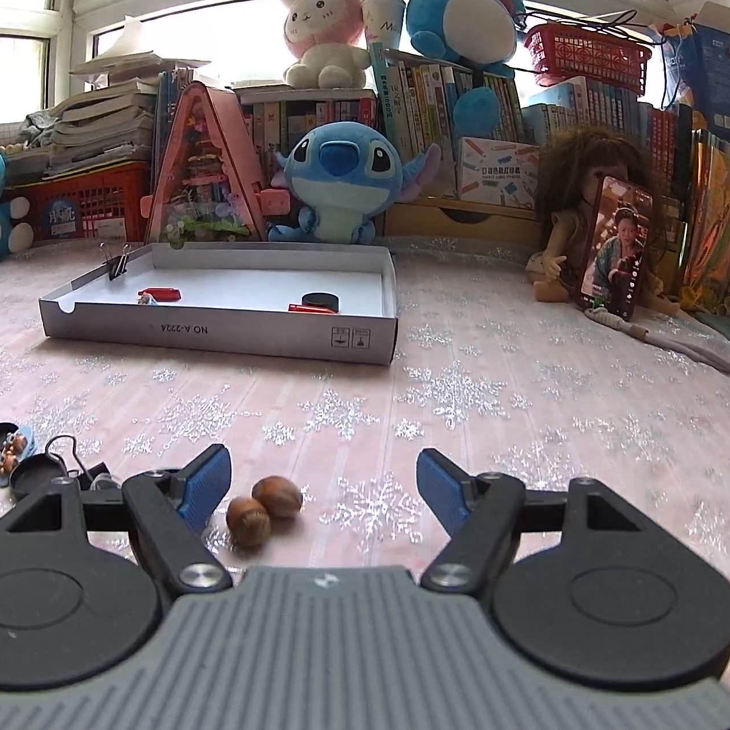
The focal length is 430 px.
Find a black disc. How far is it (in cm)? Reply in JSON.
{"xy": [311, 299], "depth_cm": 38.5}
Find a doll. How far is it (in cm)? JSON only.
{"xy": [576, 162], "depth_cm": 42.6}
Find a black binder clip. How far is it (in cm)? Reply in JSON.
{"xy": [118, 263], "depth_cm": 43.2}
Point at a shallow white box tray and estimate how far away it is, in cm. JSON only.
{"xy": [239, 291], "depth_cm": 43.5}
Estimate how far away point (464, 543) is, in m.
0.065
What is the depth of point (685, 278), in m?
0.498
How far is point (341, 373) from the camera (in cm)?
29.3
